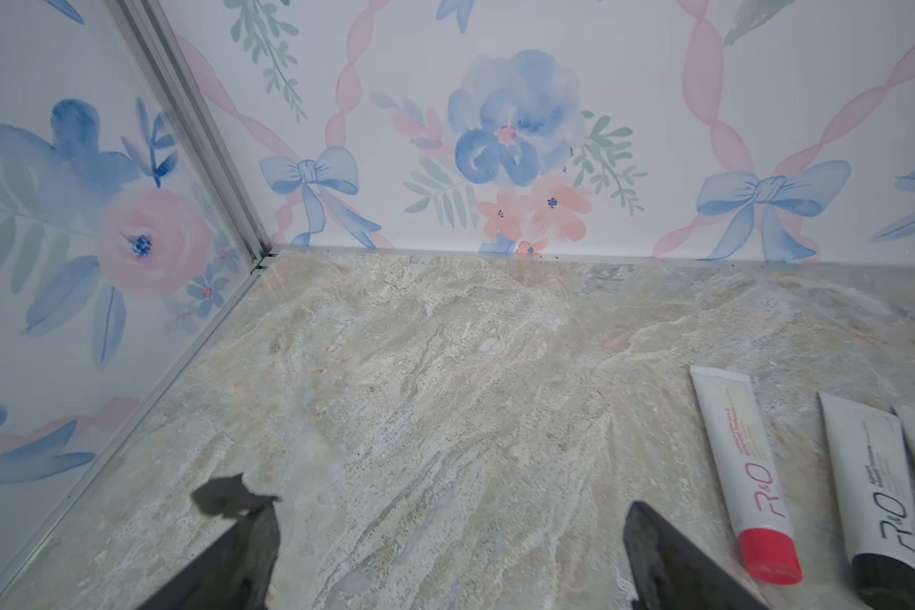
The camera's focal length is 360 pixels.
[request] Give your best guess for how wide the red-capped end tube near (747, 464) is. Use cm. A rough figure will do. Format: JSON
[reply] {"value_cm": 4}
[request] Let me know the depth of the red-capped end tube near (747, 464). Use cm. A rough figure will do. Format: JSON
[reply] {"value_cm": 26}
